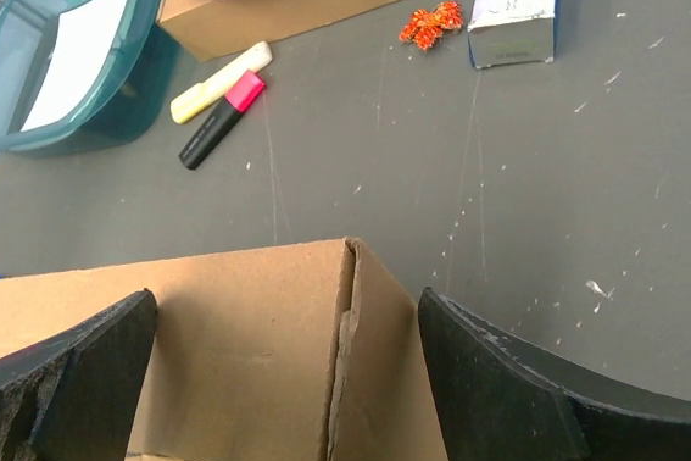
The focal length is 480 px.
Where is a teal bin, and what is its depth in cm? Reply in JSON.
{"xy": [70, 75], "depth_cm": 58.1}
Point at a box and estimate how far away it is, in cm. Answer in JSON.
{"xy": [513, 22], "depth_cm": 27.0}
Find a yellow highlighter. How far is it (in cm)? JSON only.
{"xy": [256, 59], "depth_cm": 42.7}
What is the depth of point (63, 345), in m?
0.097
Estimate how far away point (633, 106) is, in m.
0.258
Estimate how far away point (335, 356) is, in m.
0.112
